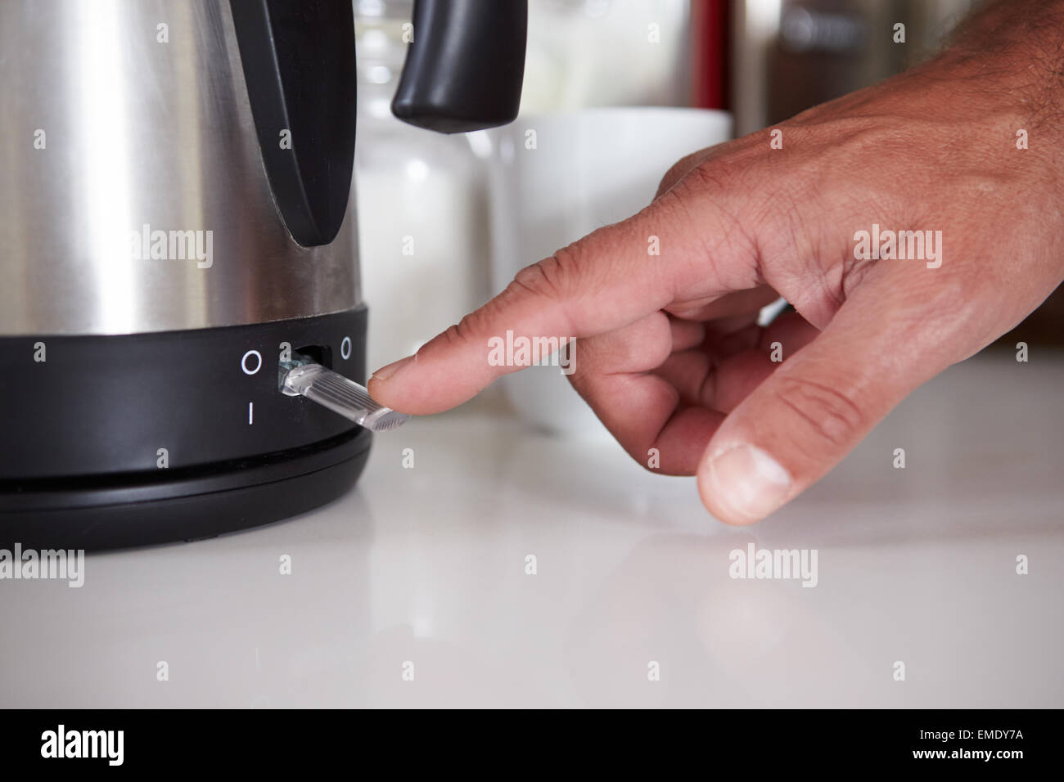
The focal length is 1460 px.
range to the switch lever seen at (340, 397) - 30.1 cm
